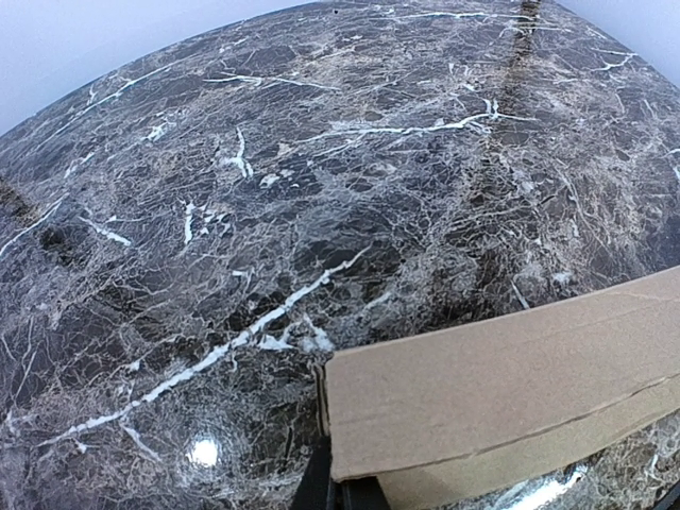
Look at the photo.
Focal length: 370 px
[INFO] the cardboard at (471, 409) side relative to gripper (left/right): Right
